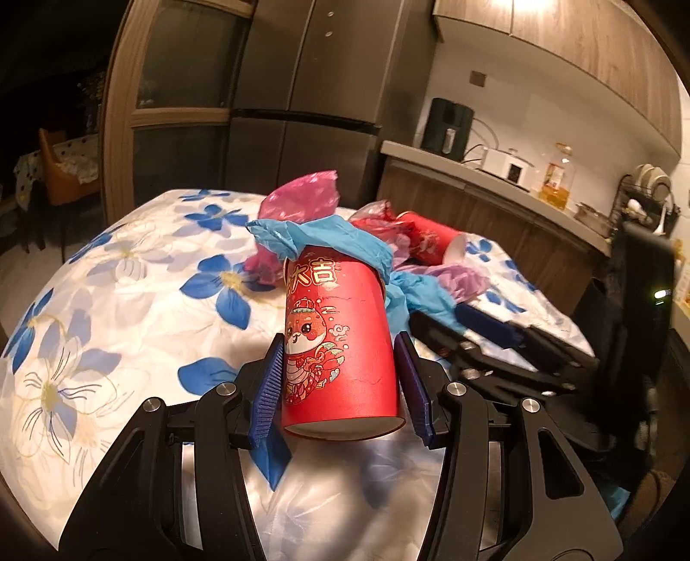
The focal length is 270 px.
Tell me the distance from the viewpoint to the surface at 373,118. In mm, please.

765 millimeters

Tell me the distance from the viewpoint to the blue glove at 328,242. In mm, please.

123 millimeters

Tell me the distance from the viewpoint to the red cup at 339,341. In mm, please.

97 millimeters

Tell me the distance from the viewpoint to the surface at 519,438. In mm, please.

53 millimeters

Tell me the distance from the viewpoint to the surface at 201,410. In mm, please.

64 millimeters

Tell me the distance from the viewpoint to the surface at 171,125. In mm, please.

802 millimeters

